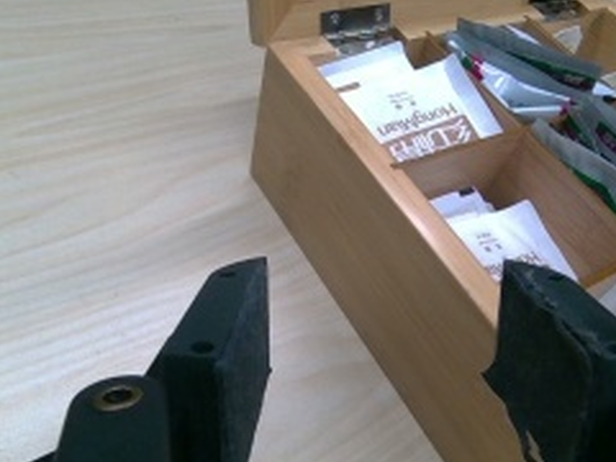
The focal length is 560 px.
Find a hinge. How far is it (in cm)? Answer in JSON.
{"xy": [355, 26], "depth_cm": 24.8}
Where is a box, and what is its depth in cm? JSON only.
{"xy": [411, 286], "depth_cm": 19.7}
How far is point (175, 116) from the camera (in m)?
0.300
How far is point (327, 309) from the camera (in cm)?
24.7
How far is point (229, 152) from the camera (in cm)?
29.2
